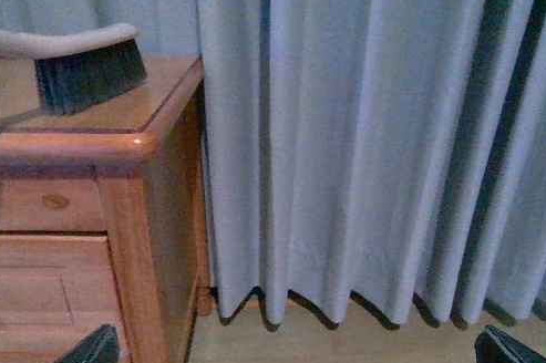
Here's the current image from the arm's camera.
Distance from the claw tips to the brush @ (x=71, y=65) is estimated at 39 cm.
